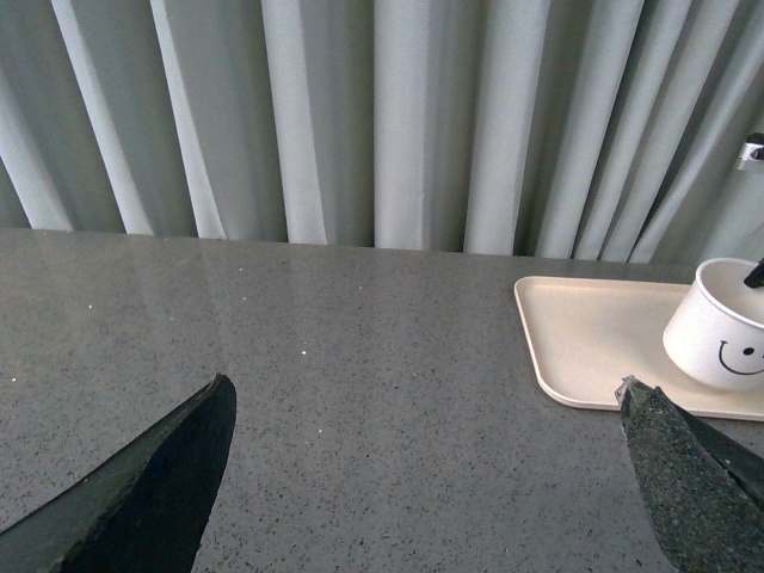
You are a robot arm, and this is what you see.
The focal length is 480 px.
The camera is 30.2 cm above the table.
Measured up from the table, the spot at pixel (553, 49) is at 27.2 cm.
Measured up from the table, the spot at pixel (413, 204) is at 7.7 cm.
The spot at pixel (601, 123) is 19.5 cm above the table.
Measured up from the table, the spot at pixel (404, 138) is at 16.8 cm.
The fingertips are 23.2 cm off the table.
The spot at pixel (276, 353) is 0.0 cm above the table.
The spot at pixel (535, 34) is 28.7 cm above the table.
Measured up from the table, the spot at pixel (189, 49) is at 26.8 cm.
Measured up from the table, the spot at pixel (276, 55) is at 26.2 cm.
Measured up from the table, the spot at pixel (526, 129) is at 18.3 cm.
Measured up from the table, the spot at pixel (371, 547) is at 0.0 cm.
